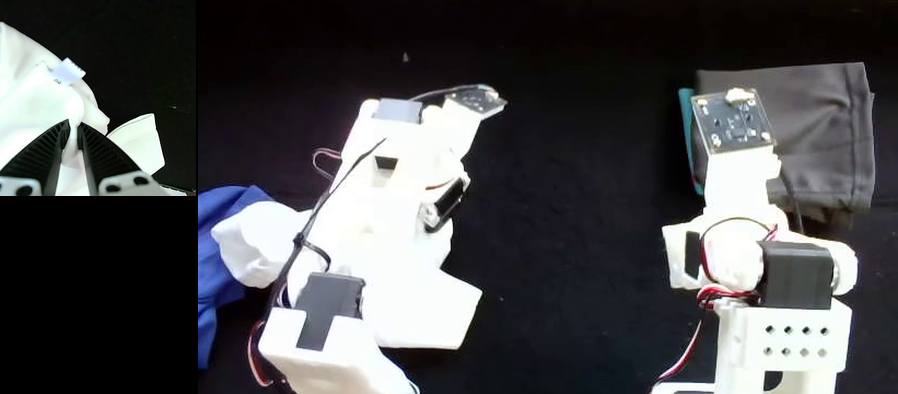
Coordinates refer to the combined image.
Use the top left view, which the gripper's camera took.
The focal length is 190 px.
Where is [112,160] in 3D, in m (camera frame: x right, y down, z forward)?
(0.007, 0.031, 0.092)

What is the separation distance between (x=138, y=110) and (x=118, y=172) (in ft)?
0.381

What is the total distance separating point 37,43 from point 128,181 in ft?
0.415

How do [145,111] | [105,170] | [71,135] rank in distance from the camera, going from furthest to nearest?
[145,111] > [71,135] > [105,170]

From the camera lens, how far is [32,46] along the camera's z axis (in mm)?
151

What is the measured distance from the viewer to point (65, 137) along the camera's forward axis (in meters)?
0.120

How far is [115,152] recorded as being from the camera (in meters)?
0.097

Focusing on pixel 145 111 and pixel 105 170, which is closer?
pixel 105 170

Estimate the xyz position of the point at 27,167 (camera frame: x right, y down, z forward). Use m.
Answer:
(-0.032, 0.032, 0.084)

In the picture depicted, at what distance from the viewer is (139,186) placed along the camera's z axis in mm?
75

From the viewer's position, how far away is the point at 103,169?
8.6 centimetres

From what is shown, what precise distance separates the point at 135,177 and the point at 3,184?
0.173ft

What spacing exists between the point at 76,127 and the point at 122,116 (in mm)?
75

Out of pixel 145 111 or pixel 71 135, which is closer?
pixel 71 135

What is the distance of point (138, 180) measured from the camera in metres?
0.080

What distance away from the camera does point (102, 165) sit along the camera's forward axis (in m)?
0.089

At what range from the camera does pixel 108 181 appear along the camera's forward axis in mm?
76
